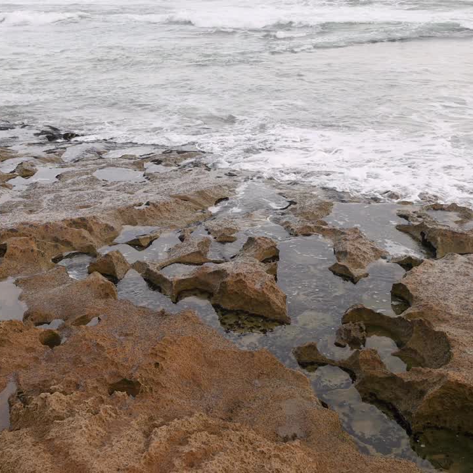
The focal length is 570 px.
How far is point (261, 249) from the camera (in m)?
5.13
